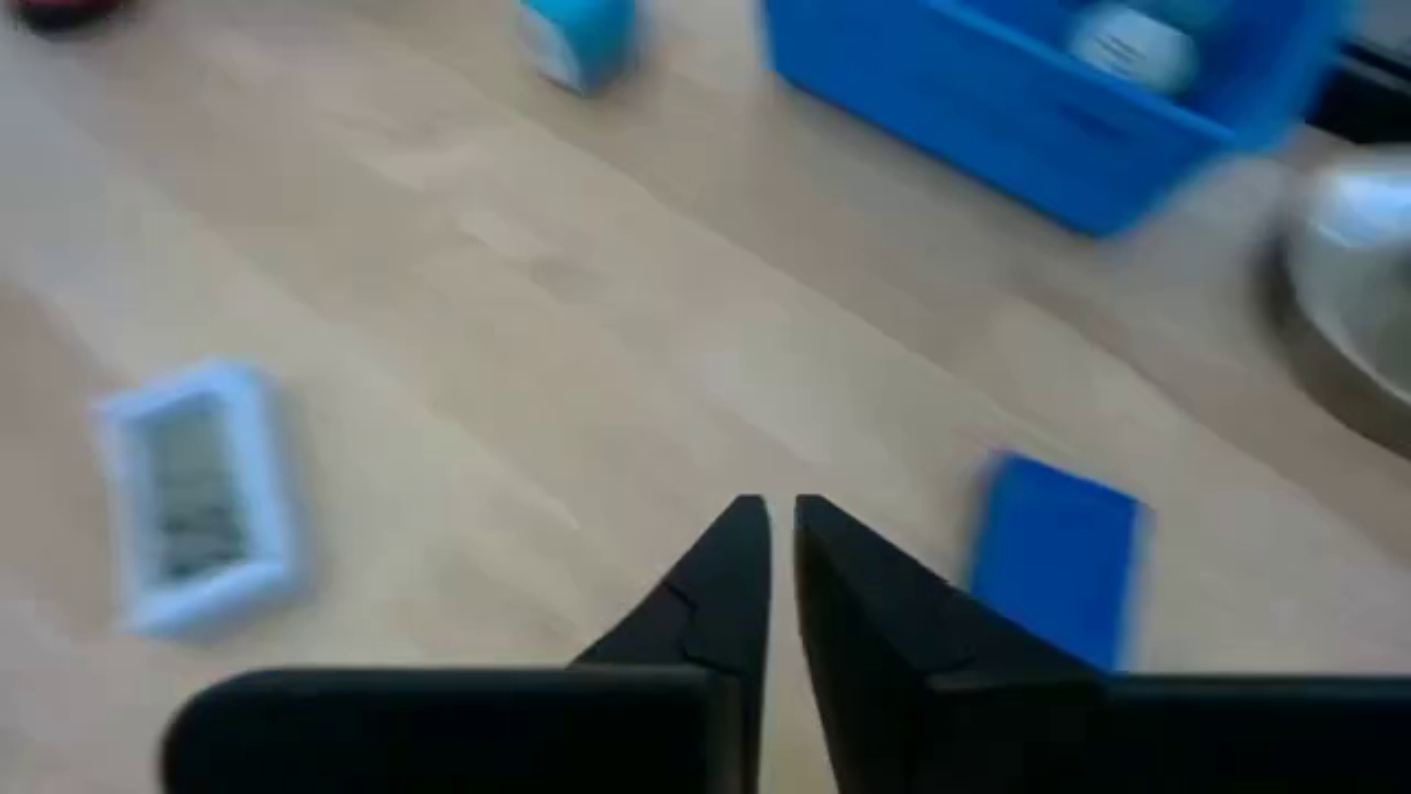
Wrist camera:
Depth reading at the timer? Answer in millimeters. Roughly is fine. Answer in a sentence.
The timer is at a depth of 173 millimeters.
Give me the range from the camera to the small blue block. Answer in millimeters. Roughly is fine. Answer in a sentence.
The small blue block has a depth from the camera of 168 millimeters.
What's the biggest dimension of the timer? Answer in millimeters. Roughly is fine. Answer in a sentence.
The real-world length of the timer comes to approximately 68 millimeters.
